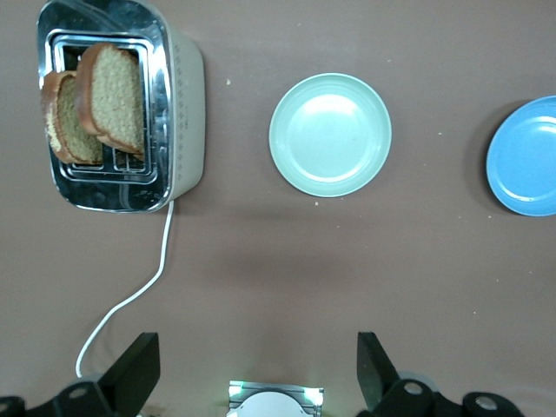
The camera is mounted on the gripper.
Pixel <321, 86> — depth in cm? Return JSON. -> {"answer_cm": 53.9}
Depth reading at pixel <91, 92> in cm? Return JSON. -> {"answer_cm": 33.7}
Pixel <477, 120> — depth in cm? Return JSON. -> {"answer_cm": 56.0}
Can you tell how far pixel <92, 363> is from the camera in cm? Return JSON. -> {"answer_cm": 69.2}
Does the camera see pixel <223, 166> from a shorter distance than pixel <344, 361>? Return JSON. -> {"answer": true}
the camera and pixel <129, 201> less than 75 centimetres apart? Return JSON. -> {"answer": true}
